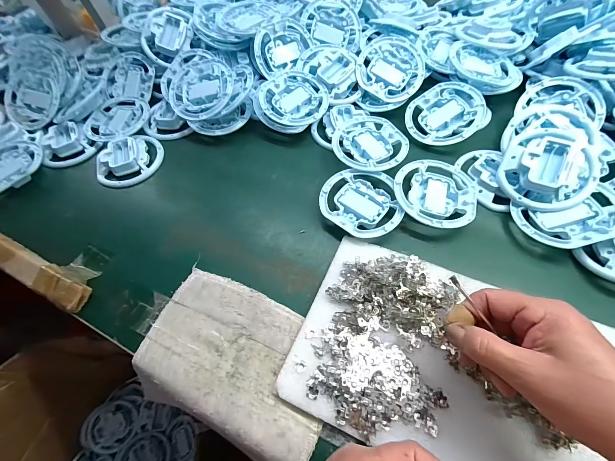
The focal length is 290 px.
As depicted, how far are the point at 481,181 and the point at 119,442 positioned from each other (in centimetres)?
94.8

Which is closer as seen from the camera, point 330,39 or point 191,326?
point 191,326

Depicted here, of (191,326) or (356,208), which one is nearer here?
(191,326)

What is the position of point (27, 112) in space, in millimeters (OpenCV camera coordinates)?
(-518, -219, 534)

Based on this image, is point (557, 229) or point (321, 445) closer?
point (321, 445)

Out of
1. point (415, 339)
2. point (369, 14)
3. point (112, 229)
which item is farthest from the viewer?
point (369, 14)

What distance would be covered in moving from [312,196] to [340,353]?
0.21 metres

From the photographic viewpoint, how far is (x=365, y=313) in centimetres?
29.5

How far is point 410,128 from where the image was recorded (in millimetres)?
442

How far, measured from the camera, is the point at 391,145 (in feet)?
1.36

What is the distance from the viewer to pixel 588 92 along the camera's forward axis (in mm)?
414

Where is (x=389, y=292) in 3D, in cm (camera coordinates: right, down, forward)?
(8.5, 6.4, 30.1)

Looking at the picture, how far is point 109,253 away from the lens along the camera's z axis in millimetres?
382

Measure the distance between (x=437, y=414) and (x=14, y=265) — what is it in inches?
19.85

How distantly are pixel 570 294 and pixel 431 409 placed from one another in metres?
0.21

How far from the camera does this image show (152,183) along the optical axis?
442 millimetres

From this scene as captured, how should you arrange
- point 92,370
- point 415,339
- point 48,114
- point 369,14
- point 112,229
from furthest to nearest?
point 92,370, point 369,14, point 48,114, point 112,229, point 415,339

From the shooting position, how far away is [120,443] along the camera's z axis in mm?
697

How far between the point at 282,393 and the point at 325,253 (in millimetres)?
158

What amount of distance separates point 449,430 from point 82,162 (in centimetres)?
60.5

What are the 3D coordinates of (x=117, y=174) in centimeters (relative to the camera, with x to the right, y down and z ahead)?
(-29.4, -8.6, 44.6)

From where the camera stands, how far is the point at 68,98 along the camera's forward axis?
521 mm

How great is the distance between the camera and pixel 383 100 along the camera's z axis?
0.47 meters
